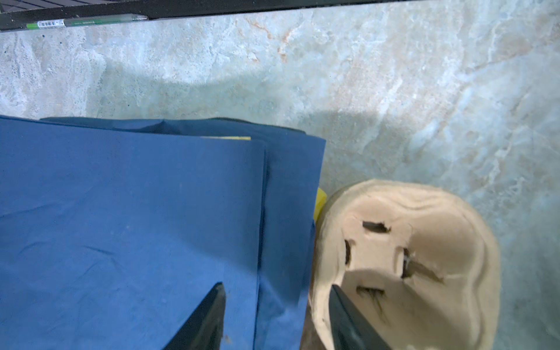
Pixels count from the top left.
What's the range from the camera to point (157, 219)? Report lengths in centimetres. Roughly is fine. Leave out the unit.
13
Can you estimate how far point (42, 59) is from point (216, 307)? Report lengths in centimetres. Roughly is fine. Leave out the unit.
32
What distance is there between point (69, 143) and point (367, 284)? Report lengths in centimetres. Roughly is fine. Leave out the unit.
23
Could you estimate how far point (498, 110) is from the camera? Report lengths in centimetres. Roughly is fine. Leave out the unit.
18
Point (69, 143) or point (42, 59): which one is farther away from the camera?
point (42, 59)
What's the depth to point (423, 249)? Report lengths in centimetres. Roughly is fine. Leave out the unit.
14
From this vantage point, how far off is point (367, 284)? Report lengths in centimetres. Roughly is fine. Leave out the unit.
15
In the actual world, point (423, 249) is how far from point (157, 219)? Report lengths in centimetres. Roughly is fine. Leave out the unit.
19
